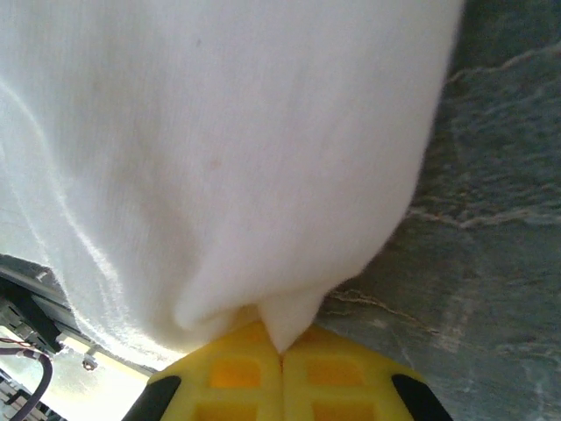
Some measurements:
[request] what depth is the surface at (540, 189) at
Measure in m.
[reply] 0.048 m
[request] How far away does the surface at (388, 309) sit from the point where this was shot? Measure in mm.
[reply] 77 mm
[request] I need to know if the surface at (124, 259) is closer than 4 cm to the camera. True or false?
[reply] false
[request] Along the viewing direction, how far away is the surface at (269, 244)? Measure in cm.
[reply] 6.5 cm
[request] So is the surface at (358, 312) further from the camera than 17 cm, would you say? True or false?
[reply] false
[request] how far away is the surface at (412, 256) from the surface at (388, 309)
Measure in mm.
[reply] 18 mm
